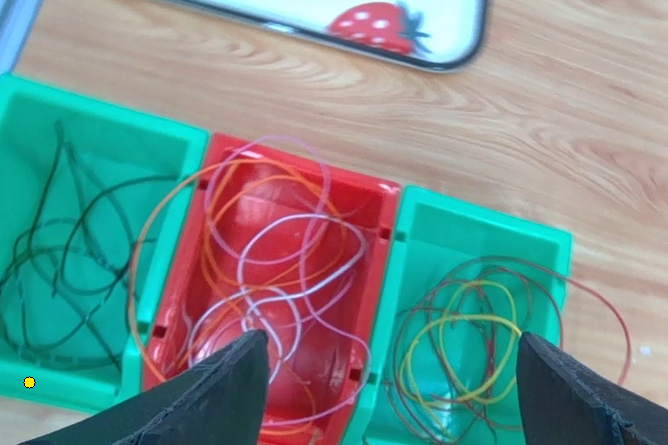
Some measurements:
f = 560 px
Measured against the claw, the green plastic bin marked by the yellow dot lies left.
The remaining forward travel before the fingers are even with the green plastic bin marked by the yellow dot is 0.079 meters.
